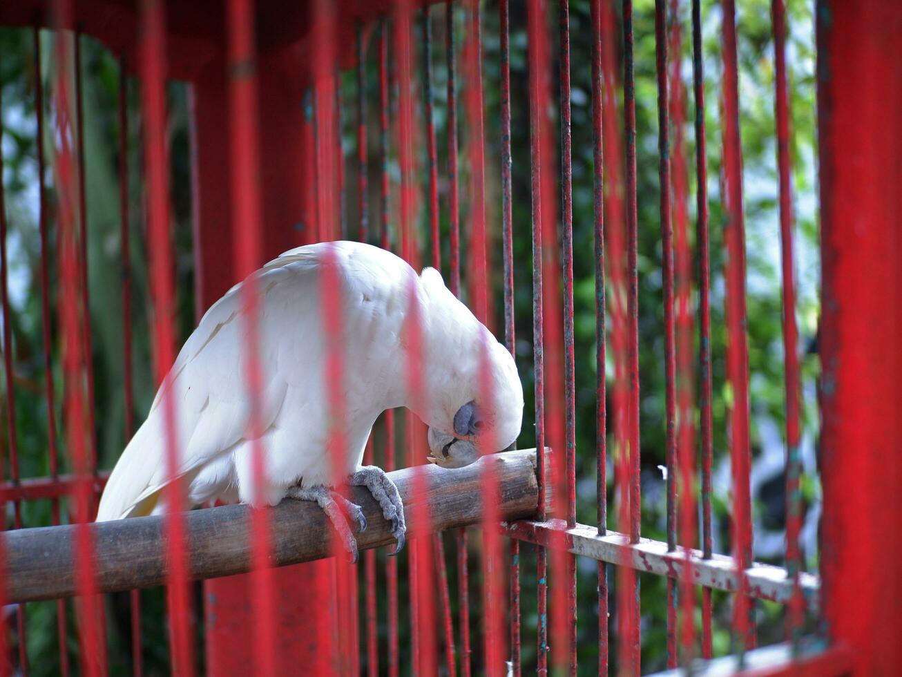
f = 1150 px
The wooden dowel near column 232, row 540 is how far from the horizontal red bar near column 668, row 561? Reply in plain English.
Straight-line distance, the horizontal red bar near column 668, row 561 to the wooden dowel near column 232, row 540: 23.4 centimetres.
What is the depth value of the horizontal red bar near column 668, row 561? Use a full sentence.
In camera coordinates, the horizontal red bar near column 668, row 561 has a depth of 61.9 centimetres.
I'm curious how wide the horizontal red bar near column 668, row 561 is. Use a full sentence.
The horizontal red bar near column 668, row 561 is approximately 1.6 centimetres in width.
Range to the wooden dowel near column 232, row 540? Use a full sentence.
From where the picture was taken, the wooden dowel near column 232, row 540 is about 62.1 centimetres away.
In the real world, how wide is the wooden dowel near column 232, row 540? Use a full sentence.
The span of the wooden dowel near column 232, row 540 from edge to edge is 3.3 centimetres.
